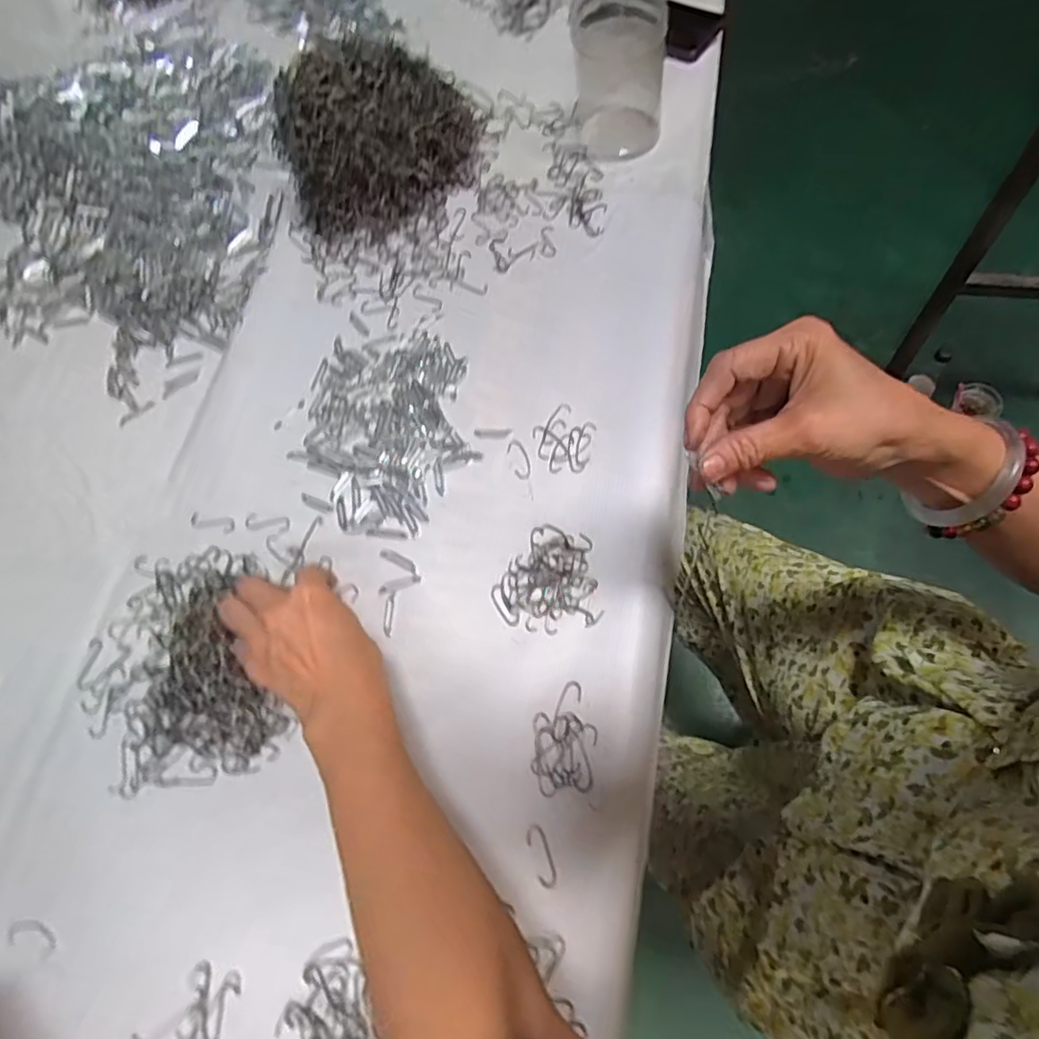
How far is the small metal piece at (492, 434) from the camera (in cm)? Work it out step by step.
Edges: (473, 433), (511, 433)
Real span: about 3.3 cm
Span in the image = 511 - 473 = 38 px
Focal length: about 610 px
Depth = focal length * real span / span in the image = 610 * 3.3 / 38 = 53.0 cm
